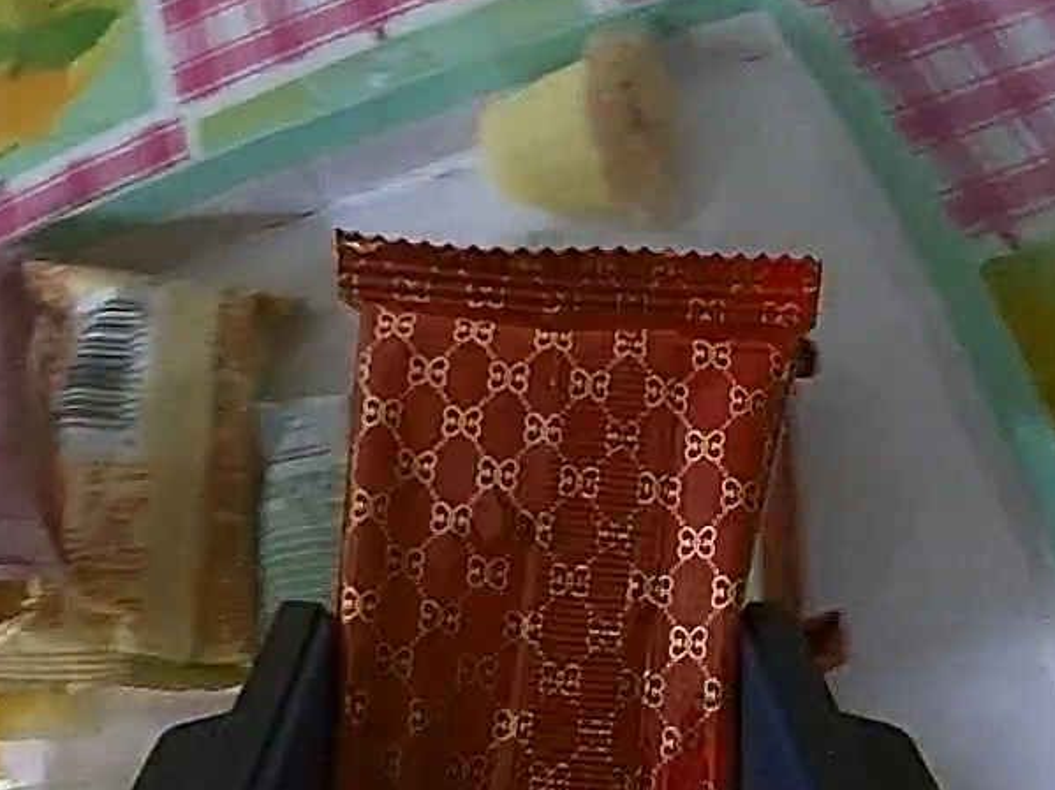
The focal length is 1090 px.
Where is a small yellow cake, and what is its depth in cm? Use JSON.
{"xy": [590, 145], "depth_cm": 22.5}
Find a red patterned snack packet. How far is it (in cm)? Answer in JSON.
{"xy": [555, 690], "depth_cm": 11.3}
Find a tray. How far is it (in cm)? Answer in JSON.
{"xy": [960, 514], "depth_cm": 21.2}
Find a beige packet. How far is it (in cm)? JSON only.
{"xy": [150, 479], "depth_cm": 20.8}
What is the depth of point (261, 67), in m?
0.30
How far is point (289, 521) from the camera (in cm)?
20.9
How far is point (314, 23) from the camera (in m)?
0.30
